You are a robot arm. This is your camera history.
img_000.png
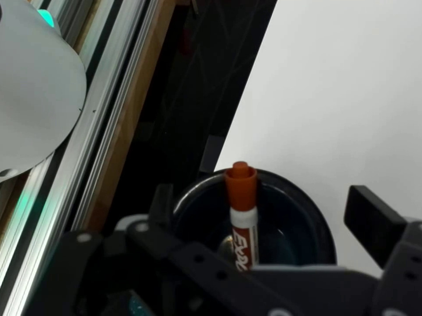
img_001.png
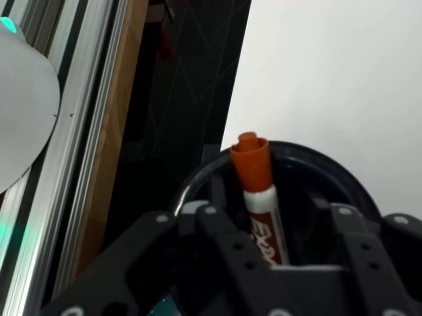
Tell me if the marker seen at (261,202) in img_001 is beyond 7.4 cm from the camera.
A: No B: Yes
B
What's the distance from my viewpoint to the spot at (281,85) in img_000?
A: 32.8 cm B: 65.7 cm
A
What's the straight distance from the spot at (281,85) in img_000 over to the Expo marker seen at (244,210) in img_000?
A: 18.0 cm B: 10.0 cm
A
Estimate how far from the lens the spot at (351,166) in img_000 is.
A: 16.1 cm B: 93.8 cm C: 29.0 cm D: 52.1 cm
C
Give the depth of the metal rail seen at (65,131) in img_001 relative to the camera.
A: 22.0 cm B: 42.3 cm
A
